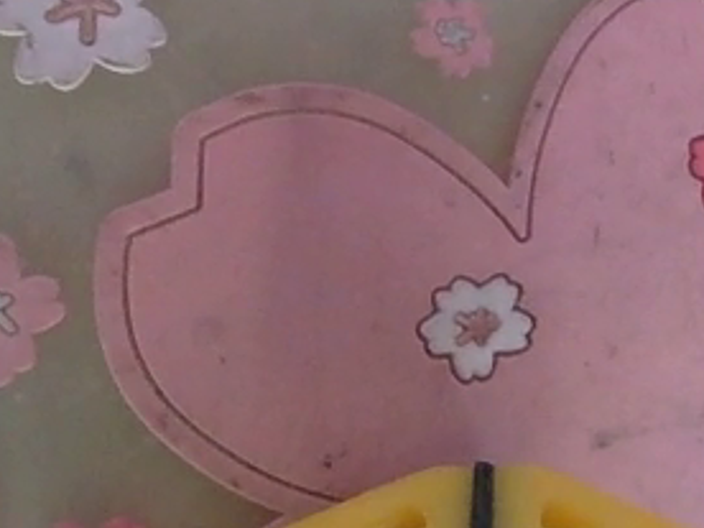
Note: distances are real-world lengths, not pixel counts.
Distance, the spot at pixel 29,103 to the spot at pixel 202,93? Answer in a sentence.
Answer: The distance is about 0.6 inches.
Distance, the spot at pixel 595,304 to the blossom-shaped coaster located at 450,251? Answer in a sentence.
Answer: The distance is about 0.7 inches.
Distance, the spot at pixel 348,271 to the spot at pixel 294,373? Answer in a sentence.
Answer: The distance is about 0.4 inches.
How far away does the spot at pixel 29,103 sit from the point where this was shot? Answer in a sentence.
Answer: The depth is 3.4 inches.
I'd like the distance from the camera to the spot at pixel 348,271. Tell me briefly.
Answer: 3.7 inches.
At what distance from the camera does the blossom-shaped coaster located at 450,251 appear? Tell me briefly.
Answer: 3.8 inches or so.
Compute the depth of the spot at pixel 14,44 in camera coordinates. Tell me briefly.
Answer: Roughly 3.3 inches.
